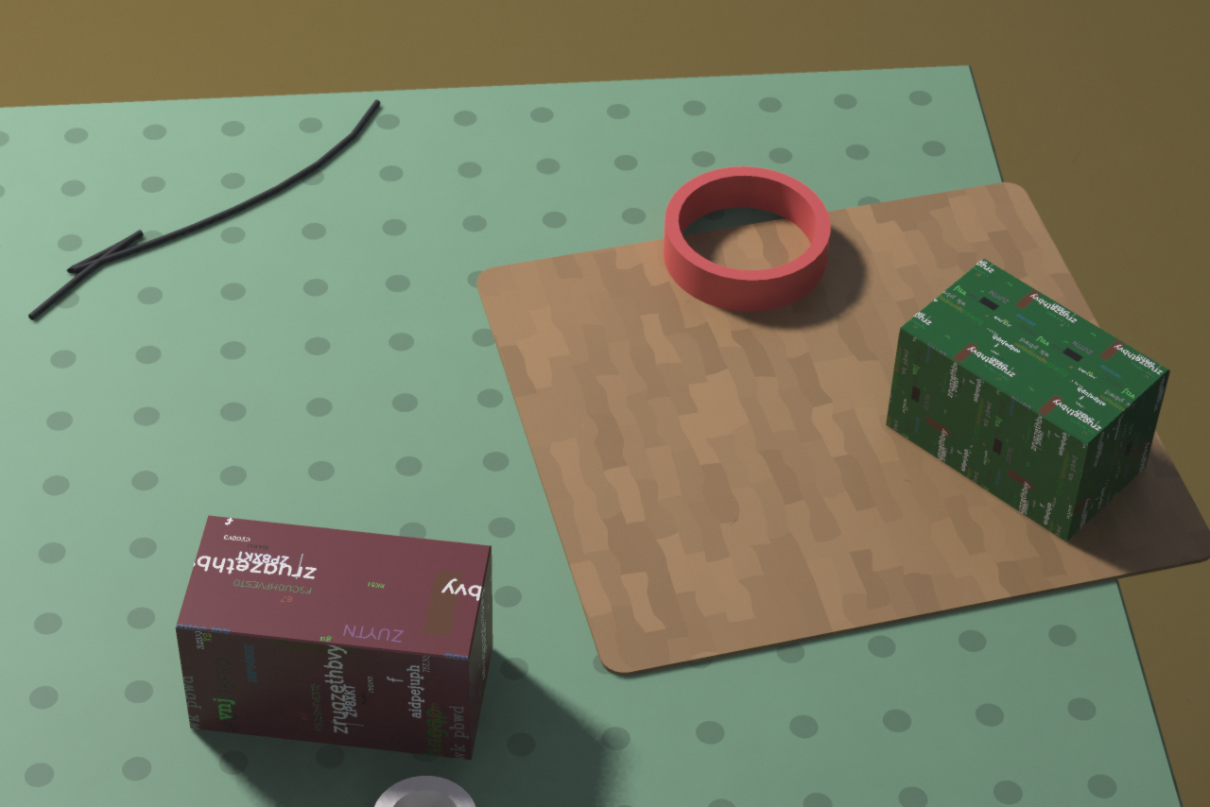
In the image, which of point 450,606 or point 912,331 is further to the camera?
point 912,331

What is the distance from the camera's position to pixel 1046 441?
4.384 ft

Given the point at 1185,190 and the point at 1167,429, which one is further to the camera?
the point at 1185,190

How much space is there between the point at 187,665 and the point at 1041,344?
451 mm

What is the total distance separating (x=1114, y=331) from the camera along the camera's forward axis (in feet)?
8.02

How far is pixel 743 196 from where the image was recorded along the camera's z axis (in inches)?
60.14

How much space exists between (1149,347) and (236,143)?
3.667ft

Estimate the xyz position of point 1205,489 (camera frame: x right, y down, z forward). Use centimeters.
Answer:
(51.2, 7.4, 231.7)

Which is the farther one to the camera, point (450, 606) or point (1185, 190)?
point (1185, 190)

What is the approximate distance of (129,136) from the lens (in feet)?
5.14

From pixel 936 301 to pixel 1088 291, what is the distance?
3.719 ft

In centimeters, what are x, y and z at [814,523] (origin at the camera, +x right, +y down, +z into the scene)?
(10.6, 6.0, 137.5)

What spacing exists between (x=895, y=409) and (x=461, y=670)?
1.005ft

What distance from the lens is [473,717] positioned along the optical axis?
49.61 inches

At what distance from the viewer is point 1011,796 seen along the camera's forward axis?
4.156 ft

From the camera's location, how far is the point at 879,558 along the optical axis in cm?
136.0

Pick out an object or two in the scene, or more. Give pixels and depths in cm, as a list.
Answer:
- box (337, 637): 122.4 cm

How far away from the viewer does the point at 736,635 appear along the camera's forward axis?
1324 millimetres
